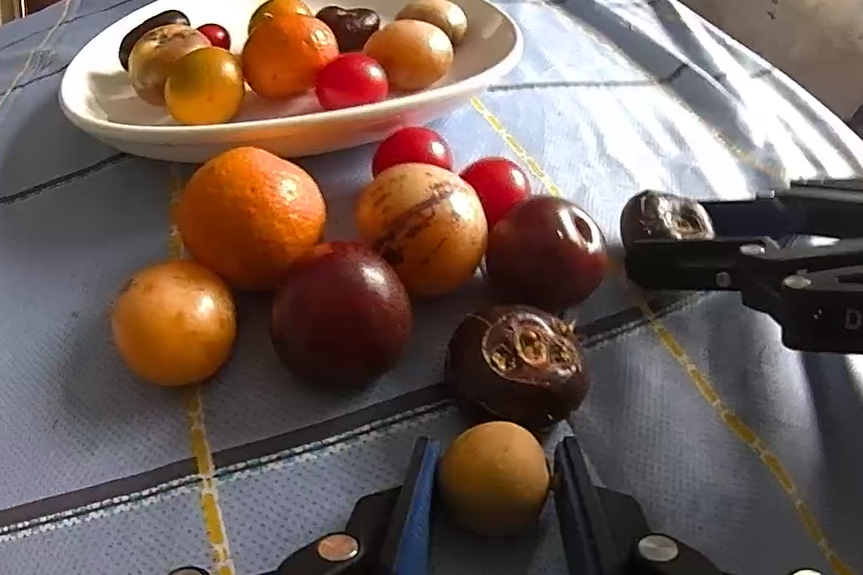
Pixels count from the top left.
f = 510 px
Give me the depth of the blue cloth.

That's 146 mm.

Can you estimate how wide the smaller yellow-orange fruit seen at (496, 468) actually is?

I'd put it at 26 mm.

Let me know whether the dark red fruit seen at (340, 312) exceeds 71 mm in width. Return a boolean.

false

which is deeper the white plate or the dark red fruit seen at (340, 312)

The white plate is more distant.

